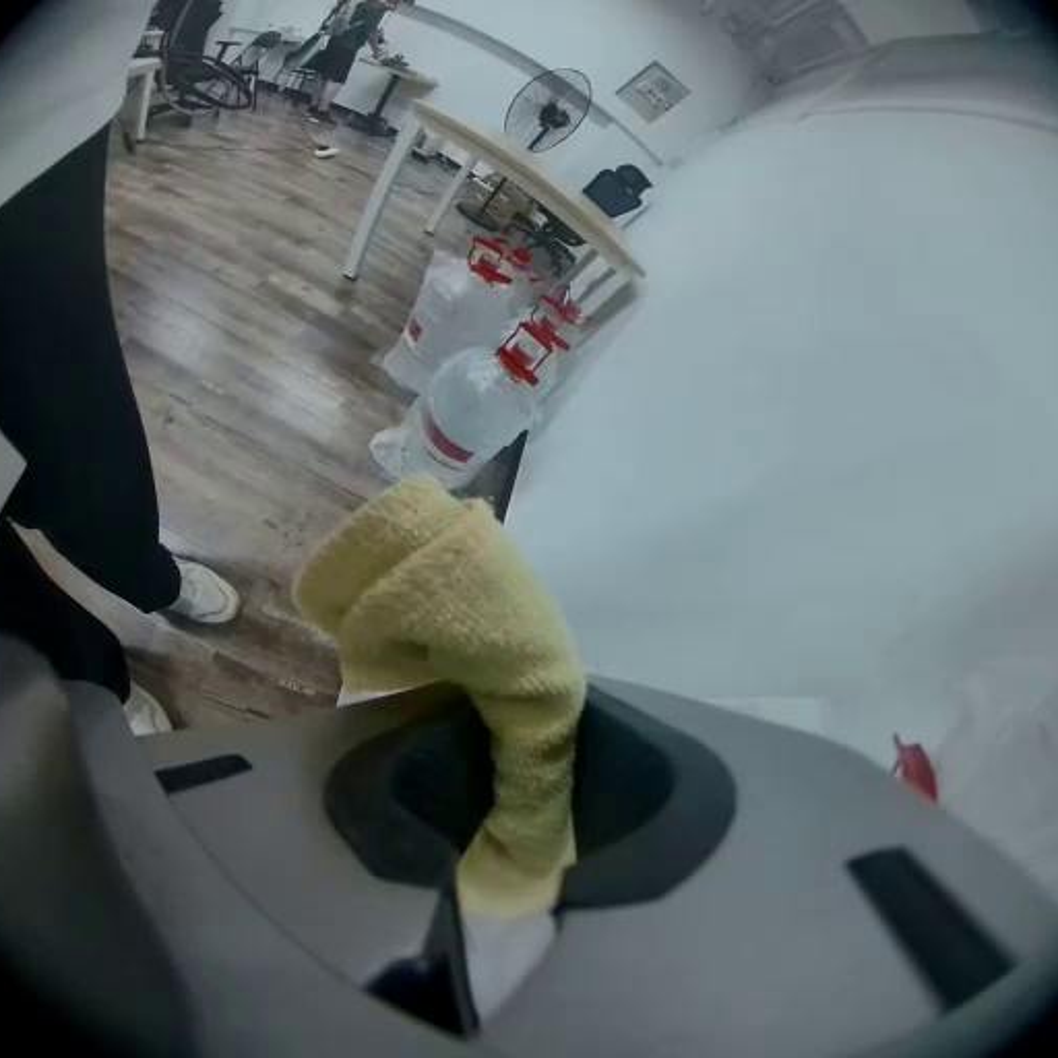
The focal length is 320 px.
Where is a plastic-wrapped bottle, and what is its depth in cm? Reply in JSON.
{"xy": [480, 401], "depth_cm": 68.9}
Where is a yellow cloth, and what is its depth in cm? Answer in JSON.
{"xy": [424, 594], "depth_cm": 7.3}
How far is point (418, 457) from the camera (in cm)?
85.2
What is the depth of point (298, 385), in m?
0.77
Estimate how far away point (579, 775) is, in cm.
8.4
